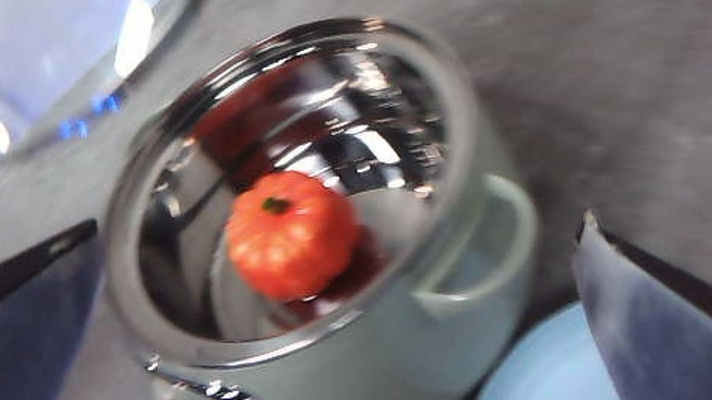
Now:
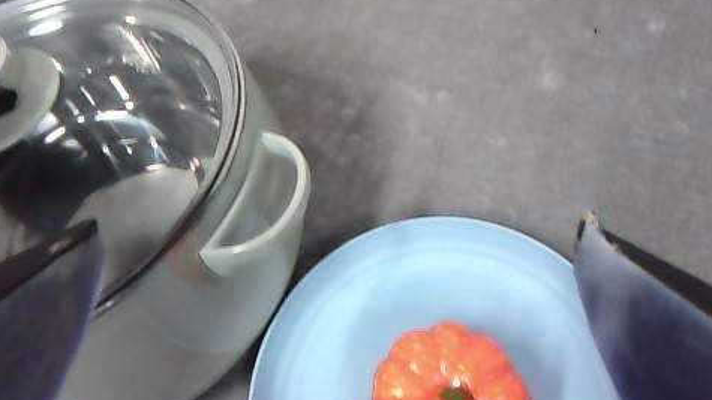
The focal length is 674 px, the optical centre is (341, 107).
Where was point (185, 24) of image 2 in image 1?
[421, 54]
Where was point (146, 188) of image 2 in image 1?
[376, 209]
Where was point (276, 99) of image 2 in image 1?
[514, 129]
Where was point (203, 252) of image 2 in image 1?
[419, 294]
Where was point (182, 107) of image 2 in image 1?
[414, 131]
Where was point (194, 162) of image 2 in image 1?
[426, 188]
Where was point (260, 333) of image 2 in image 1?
[478, 380]
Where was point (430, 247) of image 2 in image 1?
hidden
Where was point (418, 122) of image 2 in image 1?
[680, 168]
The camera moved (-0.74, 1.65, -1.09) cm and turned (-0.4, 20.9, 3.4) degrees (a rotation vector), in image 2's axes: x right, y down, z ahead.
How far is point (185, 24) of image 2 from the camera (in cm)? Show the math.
In image 1: (421, 54)
Lens distortion: small
Corrected for the turn = (421, 54) rotated by (0.4, -20.9, -3.4) degrees = (168, 51)
Parallax in y = 51 − 24 = 27 px
Pixels from centre = 51 − 107 = -56 px
Depth = (focal length × move down − pixels from centre × move ahead) ÷ parallax = (674 × 1.65 − (-56) × (-1.09)) ÷ 27 = (1112.1 − 61.04) ÷ 27 = 1051.06 ÷ 27 = 38.9 cm
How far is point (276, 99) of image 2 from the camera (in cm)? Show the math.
In image 1: (514, 129)
Lens distortion: small
Corrected for the turn = (514, 129) rotated by (0.4, -20.9, -3.4) degrees = (265, 121)
Parallax in y = 121 − 99 = 22 px
Pixels from centre = 121 − 107 = 14 px
Depth = (focal length × move down − pixels from centre × move ahead) ÷ parallax = (674 × 1.65 − 14 × (-1.09)) ÷ 22 = (1112.1 − (-15.26)) ÷ 22 = 1127.36 ÷ 22 = 51.2 cm
